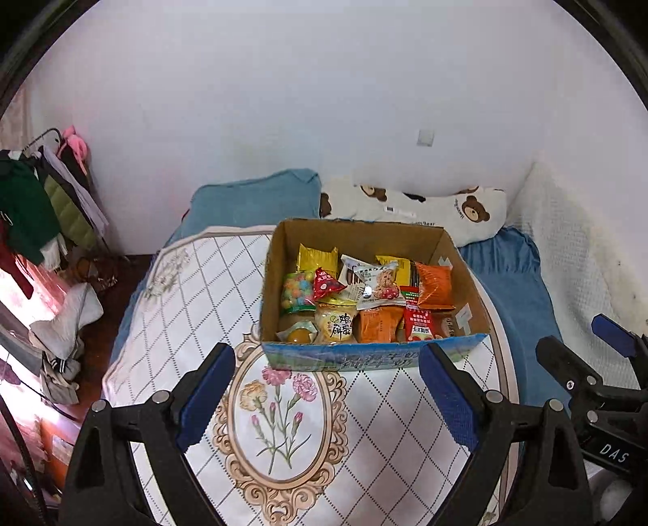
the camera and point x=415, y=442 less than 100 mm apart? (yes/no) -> no
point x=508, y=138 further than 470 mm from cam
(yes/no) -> yes
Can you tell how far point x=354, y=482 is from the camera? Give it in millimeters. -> 267 mm.
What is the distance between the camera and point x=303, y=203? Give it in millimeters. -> About 1110 mm.
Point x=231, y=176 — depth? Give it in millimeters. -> Point x=231, y=176 sits about 1177 mm away.
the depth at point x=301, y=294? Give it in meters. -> About 0.408 m.
